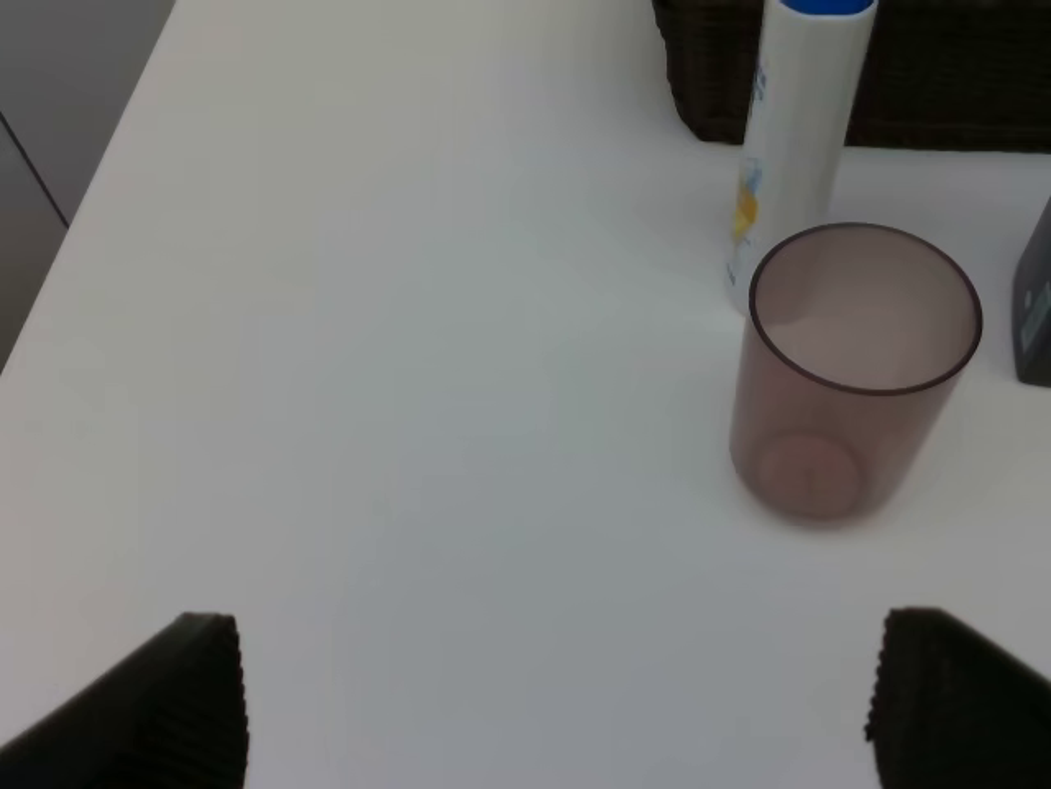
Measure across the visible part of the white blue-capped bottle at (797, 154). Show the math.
Physical span ≈ 3.3 cm
Endpoints: (742, 146), (837, 161)
Apparent span = sqrt((837 - 742)^2 + (161 - 146)^2) = 96 px
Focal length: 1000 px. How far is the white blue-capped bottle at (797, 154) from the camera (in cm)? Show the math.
Depth = focal length * physical span / apparent span = 1000 * 3.3 / 96 = 34.4 cm
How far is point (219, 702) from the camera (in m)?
0.103
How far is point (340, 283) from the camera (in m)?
0.442
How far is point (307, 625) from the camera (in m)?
0.350
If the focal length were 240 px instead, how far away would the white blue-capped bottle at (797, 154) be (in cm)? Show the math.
Depth = focal length * physical span / apparent span = 240 * 3.3 / 96 = 8.2 cm
